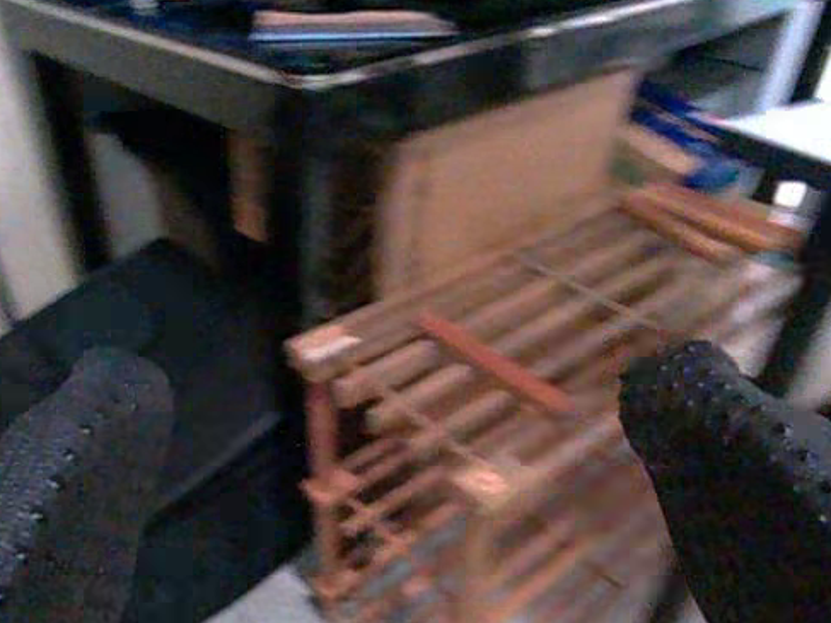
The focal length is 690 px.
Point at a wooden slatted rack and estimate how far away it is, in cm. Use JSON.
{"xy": [487, 516], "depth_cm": 49.2}
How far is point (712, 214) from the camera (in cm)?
76.4
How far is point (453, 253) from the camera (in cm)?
77.3
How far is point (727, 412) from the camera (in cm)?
8.0
